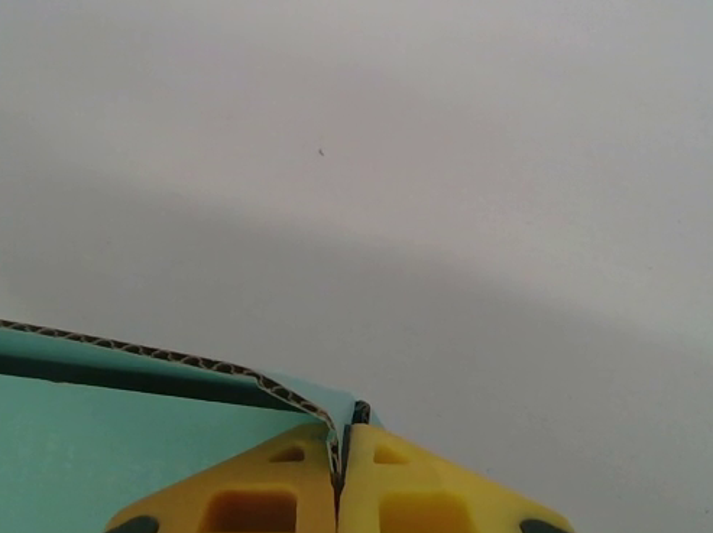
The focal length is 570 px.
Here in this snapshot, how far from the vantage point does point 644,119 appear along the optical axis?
0.866 feet

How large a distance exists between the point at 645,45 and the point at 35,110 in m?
0.327

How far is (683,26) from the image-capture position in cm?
29.0

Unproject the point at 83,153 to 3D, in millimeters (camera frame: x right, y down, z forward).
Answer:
(-141, -58, 285)

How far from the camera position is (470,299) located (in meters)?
0.229

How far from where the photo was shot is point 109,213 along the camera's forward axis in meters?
0.266

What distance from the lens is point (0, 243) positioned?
26.3 cm

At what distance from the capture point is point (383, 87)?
0.288 meters

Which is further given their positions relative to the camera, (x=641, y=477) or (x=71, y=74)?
(x=71, y=74)

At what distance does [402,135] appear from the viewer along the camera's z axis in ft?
0.892

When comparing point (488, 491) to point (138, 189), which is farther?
point (138, 189)

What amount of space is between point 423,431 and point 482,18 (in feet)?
0.735

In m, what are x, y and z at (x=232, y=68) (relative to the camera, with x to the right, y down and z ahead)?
(-0.068, -0.109, 0.305)

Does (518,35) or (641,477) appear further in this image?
(518,35)

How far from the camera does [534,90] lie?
0.278 metres

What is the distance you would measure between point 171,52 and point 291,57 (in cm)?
7.2

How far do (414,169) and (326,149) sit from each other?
44 millimetres
